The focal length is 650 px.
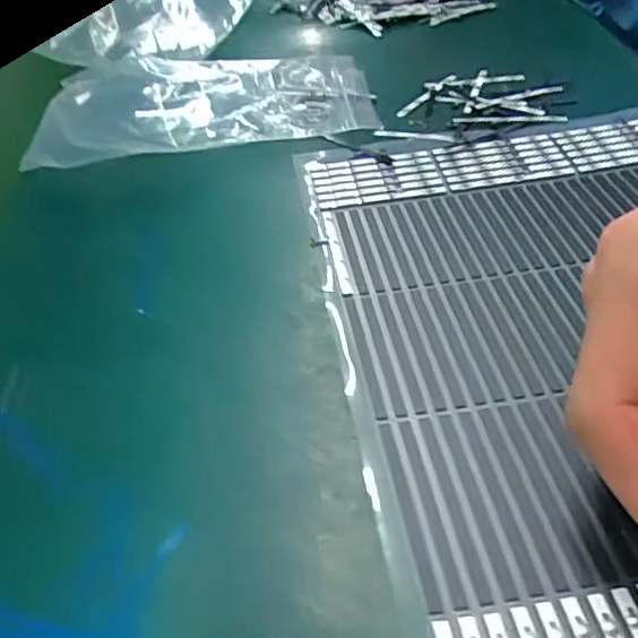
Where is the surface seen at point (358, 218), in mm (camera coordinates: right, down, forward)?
(18, -46, 300)

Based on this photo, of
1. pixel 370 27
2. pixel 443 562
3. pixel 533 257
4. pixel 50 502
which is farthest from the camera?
pixel 370 27

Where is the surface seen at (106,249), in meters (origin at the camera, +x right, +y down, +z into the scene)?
(-0.098, -0.032, 0.298)

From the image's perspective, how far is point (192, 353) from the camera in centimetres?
24.3

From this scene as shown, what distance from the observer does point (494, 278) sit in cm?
25.8

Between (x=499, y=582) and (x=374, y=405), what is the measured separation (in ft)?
0.217

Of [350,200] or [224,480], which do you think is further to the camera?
[350,200]

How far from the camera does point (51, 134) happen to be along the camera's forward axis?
0.364m

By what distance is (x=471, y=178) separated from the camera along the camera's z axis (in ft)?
1.027

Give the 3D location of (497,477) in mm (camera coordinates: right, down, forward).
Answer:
(53, 47, 193)

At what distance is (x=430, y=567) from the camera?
171 mm

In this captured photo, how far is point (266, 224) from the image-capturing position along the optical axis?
30.2 centimetres

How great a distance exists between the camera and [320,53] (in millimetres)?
443

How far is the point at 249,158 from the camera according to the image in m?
0.338

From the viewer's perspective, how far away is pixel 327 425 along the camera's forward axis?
0.210 m

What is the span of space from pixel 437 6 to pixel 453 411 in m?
0.394

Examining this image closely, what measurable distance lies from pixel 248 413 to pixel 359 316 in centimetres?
5.8

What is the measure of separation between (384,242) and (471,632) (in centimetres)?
16.7

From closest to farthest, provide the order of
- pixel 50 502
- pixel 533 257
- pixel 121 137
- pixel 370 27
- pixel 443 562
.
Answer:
pixel 443 562 < pixel 50 502 < pixel 533 257 < pixel 121 137 < pixel 370 27

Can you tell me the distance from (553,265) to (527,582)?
137mm

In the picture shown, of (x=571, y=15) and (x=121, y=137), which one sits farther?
(x=571, y=15)

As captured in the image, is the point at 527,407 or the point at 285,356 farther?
the point at 285,356

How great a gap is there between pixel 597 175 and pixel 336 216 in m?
0.128
